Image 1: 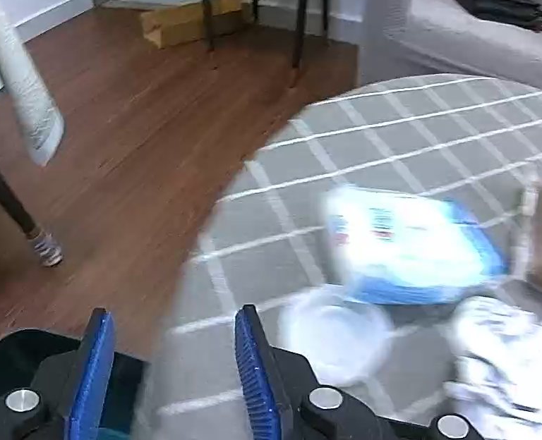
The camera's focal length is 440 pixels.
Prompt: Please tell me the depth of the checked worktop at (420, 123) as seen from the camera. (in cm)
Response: about 27.9 centimetres

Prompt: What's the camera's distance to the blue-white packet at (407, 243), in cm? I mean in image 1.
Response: about 16.8 centimetres

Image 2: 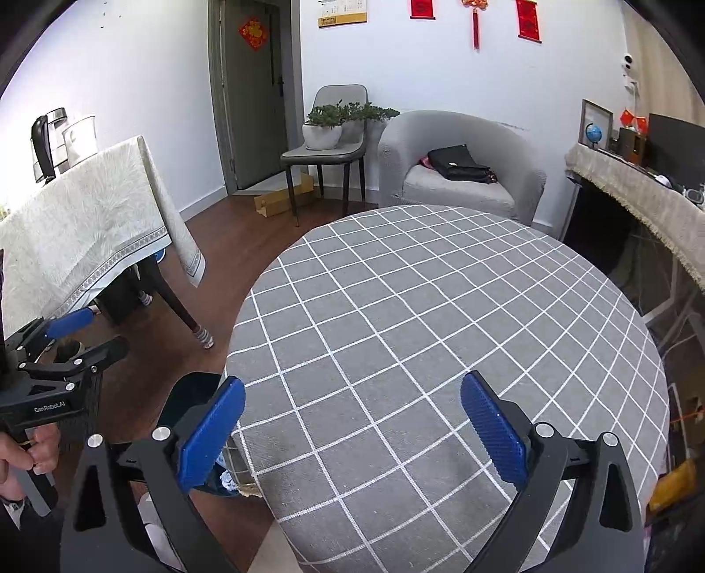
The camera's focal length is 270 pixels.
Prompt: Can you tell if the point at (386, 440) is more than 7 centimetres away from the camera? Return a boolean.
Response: true

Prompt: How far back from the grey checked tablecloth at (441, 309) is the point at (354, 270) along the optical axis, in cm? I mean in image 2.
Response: about 4.7 centimetres

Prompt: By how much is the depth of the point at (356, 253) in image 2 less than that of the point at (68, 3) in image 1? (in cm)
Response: 155.3 centimetres

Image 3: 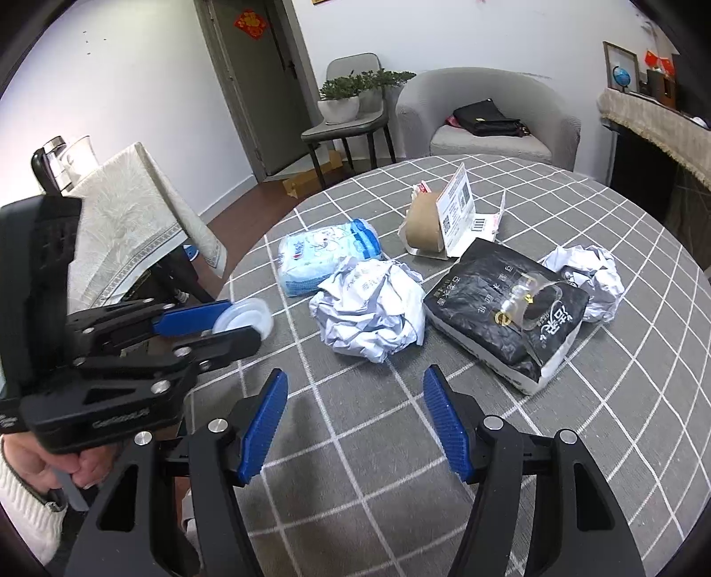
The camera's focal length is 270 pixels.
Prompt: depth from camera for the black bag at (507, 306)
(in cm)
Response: about 11.2 centimetres

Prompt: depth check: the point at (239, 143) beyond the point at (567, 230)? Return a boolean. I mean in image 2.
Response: true

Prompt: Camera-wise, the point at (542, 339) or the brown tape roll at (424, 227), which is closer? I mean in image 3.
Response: the point at (542, 339)

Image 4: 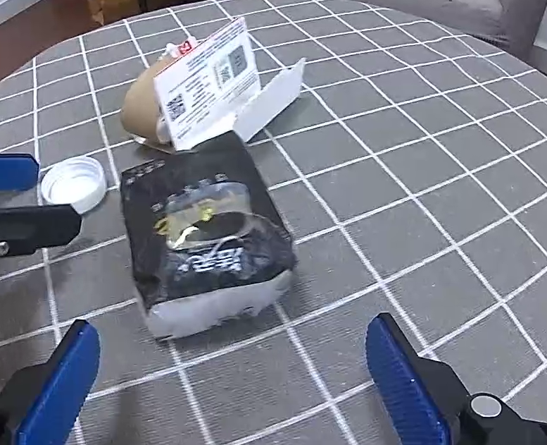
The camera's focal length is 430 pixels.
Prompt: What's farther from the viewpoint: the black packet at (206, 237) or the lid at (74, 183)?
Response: the lid

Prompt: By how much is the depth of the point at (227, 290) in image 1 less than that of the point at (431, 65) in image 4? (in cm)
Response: 10.0 centimetres

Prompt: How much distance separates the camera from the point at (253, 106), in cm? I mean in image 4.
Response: about 20.7 centimetres

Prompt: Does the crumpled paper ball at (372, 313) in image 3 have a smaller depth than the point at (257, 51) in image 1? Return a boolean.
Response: true

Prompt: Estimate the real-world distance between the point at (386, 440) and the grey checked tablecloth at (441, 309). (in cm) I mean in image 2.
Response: about 12.9 centimetres

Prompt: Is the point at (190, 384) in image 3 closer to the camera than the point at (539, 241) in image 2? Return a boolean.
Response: true

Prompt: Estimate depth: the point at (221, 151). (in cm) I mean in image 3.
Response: about 177.6 centimetres

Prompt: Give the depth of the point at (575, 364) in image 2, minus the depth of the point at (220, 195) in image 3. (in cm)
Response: -174.0 centimetres

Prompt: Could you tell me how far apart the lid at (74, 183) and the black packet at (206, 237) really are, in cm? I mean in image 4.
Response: about 9.1 centimetres

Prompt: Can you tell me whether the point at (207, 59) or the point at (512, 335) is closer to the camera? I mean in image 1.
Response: the point at (512, 335)

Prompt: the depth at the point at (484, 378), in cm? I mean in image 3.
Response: about 11.8 centimetres

